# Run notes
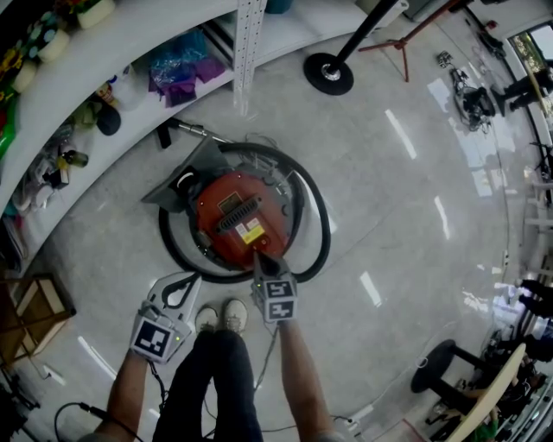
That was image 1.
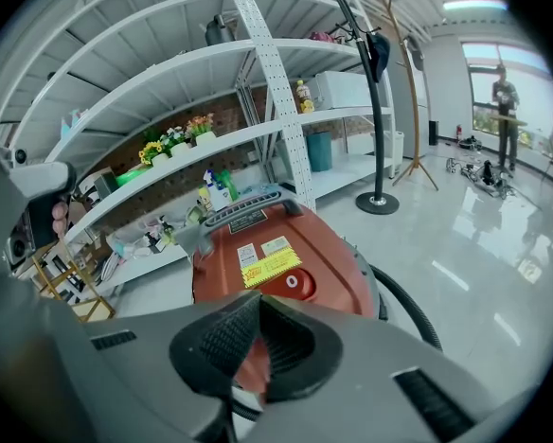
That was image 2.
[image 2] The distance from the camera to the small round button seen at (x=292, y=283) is 12.4 cm.
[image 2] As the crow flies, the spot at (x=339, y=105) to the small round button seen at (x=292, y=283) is 106.8 cm.
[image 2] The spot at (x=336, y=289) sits 11.2 cm from the camera.
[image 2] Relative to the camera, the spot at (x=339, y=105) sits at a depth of 73.0 cm.
